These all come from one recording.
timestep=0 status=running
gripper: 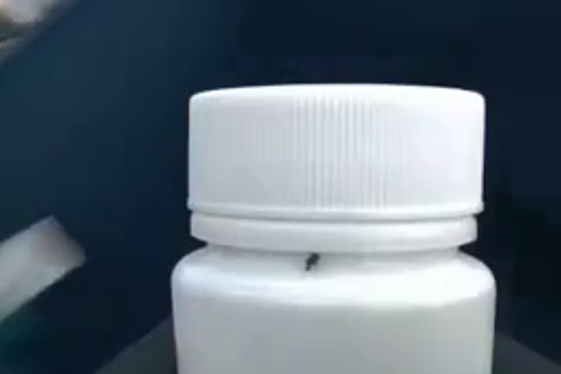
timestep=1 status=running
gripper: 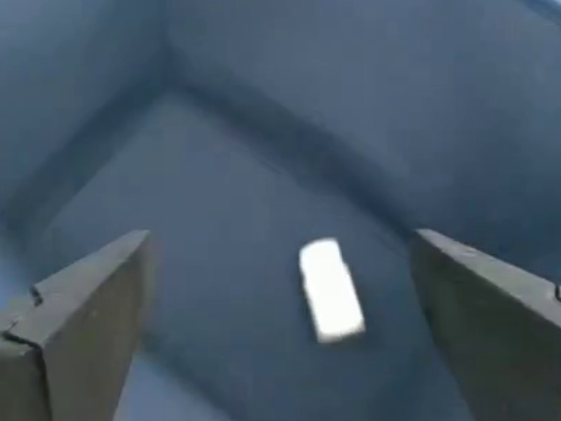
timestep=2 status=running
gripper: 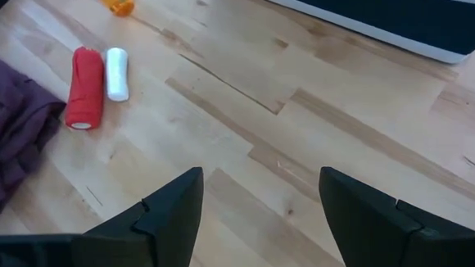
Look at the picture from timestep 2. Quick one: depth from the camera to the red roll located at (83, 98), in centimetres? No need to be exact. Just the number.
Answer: 34
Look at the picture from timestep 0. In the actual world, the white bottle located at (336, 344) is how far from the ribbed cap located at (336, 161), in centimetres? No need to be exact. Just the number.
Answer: 2
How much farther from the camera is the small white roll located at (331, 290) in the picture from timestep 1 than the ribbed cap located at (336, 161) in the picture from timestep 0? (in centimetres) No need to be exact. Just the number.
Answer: 32
